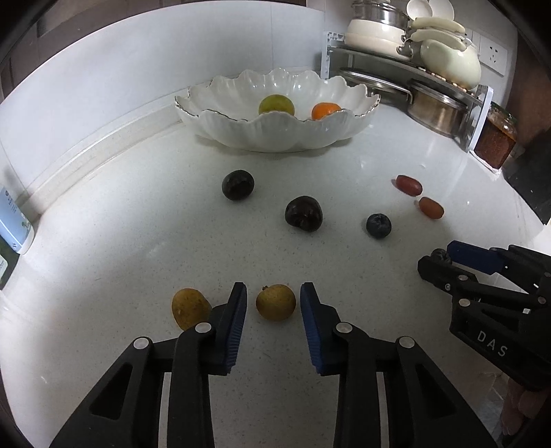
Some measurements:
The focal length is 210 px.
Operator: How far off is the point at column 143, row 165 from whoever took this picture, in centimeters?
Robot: 24.8 cm.
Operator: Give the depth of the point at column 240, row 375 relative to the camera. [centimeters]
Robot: 10.3 cm.
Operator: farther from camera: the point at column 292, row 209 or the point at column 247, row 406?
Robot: The point at column 292, row 209.
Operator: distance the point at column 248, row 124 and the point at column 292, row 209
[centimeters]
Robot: 8.7 cm.
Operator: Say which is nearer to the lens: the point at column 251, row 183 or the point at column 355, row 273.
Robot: The point at column 355, row 273.
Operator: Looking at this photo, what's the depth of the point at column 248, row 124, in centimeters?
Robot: 16.9 cm.
